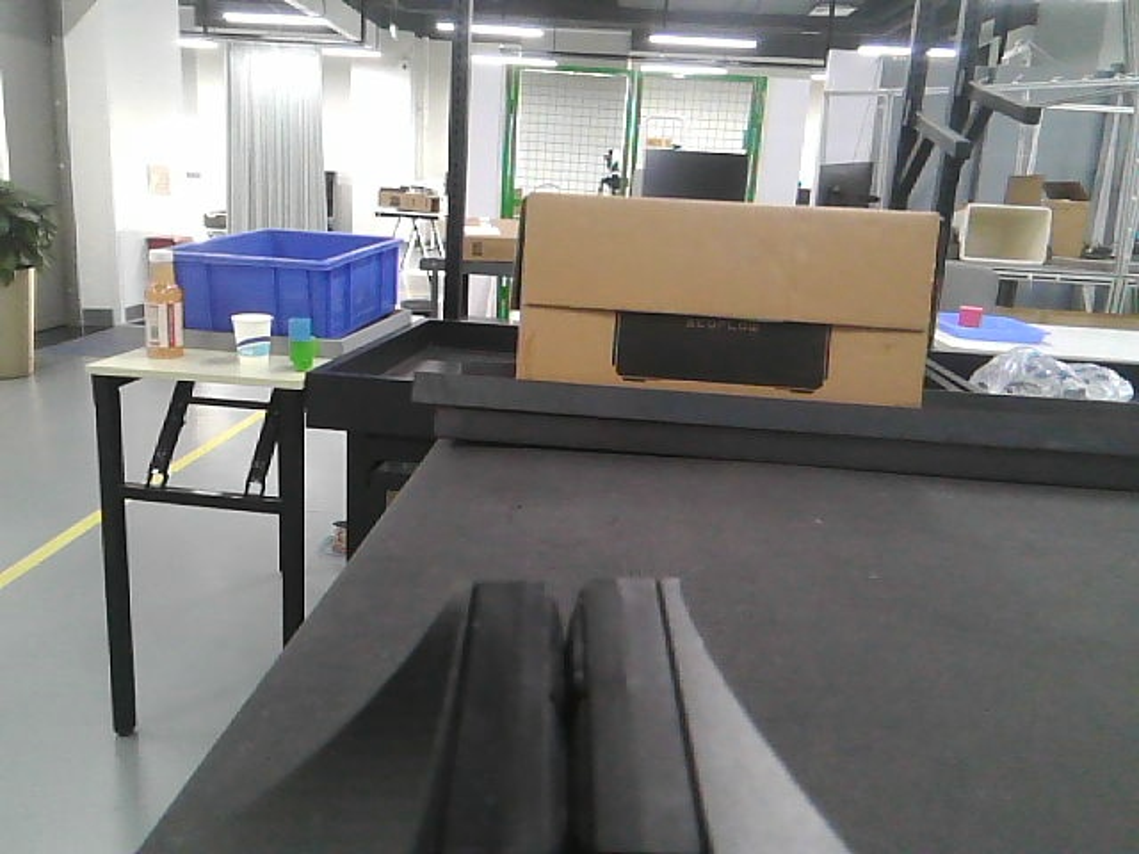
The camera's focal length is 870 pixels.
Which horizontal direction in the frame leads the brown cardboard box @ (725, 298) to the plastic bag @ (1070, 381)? right
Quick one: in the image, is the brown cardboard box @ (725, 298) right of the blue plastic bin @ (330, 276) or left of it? right
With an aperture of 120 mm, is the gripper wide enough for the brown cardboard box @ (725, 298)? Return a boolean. false
